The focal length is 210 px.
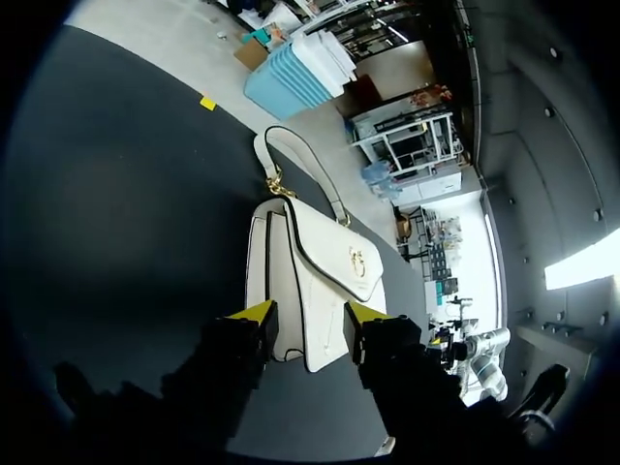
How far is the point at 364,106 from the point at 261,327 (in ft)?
15.044

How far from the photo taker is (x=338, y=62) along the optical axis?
102.2 cm

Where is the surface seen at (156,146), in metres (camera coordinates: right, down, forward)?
(-0.117, -0.064, 0.115)

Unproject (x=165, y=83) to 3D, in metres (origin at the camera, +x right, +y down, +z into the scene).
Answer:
(-0.135, -0.137, 0.117)

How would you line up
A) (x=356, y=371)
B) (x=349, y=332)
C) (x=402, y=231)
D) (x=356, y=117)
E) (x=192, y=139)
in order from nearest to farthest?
(x=349, y=332) < (x=192, y=139) < (x=356, y=371) < (x=356, y=117) < (x=402, y=231)

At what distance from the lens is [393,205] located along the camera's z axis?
514.5 cm

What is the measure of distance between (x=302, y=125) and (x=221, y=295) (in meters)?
2.246

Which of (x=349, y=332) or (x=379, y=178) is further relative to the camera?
(x=379, y=178)

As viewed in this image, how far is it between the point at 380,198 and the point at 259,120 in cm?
311.8

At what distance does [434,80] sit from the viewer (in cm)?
286.4

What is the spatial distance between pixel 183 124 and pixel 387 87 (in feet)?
15.236

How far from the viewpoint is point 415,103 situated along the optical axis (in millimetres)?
2743

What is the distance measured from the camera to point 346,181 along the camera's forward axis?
107.37 inches

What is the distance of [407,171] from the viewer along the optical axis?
12.806ft

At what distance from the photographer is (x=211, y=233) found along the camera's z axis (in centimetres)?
14.9

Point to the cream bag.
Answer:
(310, 281)

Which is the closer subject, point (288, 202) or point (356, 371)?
point (288, 202)

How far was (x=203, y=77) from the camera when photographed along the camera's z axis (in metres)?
0.982
